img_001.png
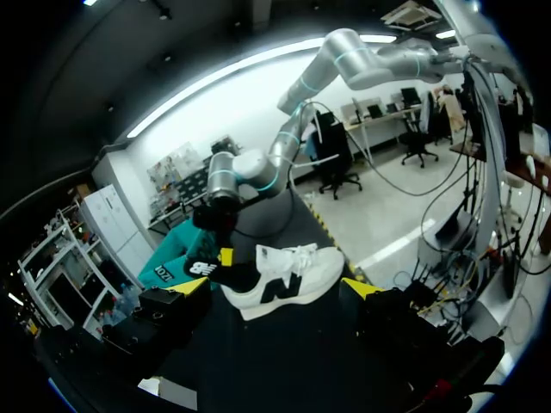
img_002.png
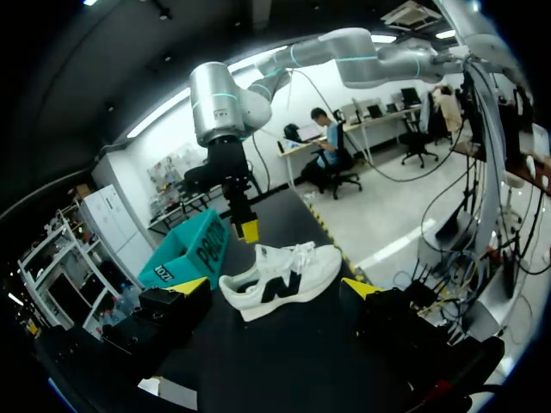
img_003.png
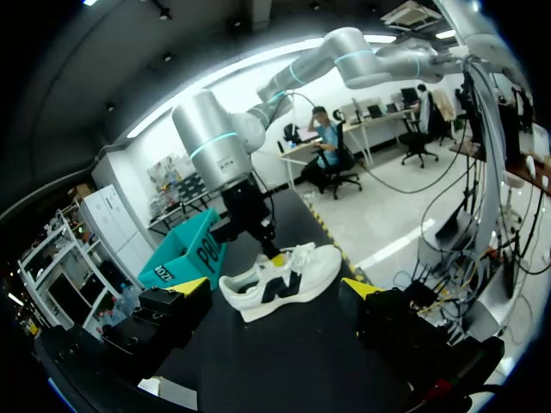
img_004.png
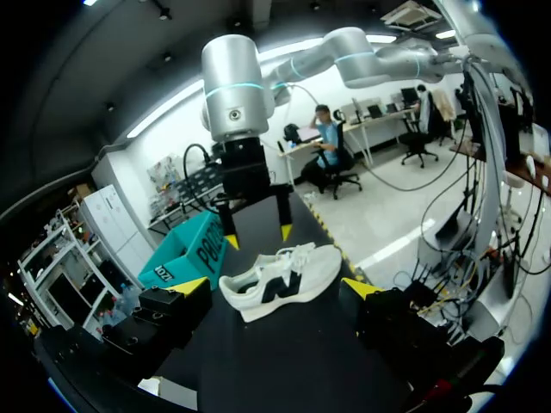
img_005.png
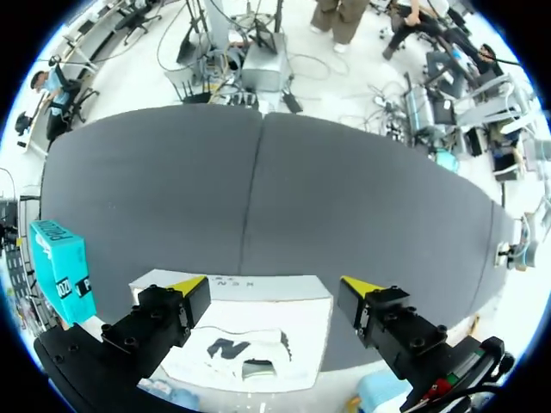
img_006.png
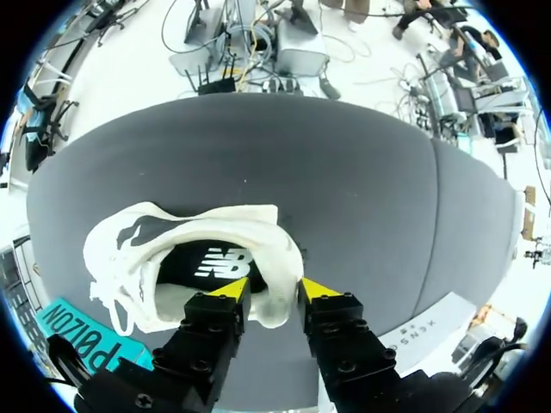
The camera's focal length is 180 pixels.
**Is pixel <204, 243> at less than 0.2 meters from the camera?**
yep

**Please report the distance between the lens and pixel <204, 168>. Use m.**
Pixel <204, 168> has a depth from the camera of 0.19 meters.

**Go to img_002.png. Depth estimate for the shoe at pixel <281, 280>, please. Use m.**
The camera is separated from the shoe at pixel <281, 280> by 0.36 meters.

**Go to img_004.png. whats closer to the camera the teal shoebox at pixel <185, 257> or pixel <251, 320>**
In the depth comparison of the teal shoebox at pixel <185, 257> and pixel <251, 320>, the closer one is pixel <251, 320>.

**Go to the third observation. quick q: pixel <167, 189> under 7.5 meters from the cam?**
yep

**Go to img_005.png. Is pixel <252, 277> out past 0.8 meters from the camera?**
nope

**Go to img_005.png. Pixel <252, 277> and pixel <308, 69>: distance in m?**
Taking depth into account, pixel <252, 277> and pixel <308, 69> are 1.52 meters apart.

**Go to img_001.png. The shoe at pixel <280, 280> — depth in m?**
The depth at the shoe at pixel <280, 280> is 0.36 meters.

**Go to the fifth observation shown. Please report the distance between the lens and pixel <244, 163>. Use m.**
Pixel <244, 163> sits 0.35 meters from the camera.

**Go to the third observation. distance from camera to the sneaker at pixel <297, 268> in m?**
The depth of the sneaker at pixel <297, 268> is 0.37 meters.

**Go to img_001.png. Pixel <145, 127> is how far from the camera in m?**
The range from the camera to pixel <145, 127> is 2.76 meters.

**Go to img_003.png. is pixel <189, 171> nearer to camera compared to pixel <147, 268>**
nope

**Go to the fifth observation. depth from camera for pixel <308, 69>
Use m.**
The image puts pixel <308, 69> at a depth of 1.12 meters.

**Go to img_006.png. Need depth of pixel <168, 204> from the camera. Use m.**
The depth of pixel <168, 204> is 0.19 meters.

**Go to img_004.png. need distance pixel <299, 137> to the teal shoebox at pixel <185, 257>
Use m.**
The vector from pixel <299, 137> to the teal shoebox at pixel <185, 257> has a length of 2.91 meters.

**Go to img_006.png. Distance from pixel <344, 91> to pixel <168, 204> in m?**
The real-world distance between pixel <168, 204> and pixel <344, 91> is approximately 1.19 meters.

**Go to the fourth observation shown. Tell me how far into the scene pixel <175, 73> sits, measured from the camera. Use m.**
The range from the camera to pixel <175, 73> is 2.11 meters.

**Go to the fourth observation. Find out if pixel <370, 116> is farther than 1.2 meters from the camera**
yep

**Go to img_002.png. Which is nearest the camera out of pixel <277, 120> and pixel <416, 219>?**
Of the two, pixel <277, 120> and pixel <416, 219>, the one nearest the camera is pixel <416, 219>.

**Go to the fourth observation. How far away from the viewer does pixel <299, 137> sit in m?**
The distance from the camera to pixel <299, 137> is 2.93 meters.

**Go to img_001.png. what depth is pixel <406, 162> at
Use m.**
Pixel <406, 162> appears at a camera distance of 2.34 meters.

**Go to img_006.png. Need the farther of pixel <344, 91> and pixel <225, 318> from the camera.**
Of pixel <344, 91> and pixel <225, 318>, the camera is farther from pixel <344, 91>.

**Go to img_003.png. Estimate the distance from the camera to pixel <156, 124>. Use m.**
The z-distance from the camera to pixel <156, 124> is 2.76 meters.

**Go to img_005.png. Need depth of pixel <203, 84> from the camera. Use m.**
Pixel <203, 84> lies at roughly 0.93 meters from the camera.

